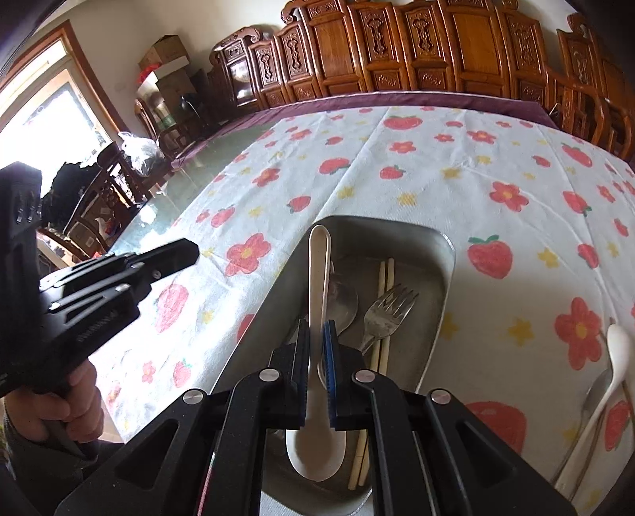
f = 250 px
farther one between the white ceramic spoon and the metal tray: The metal tray
gripper opening for the fork: 2.7 cm
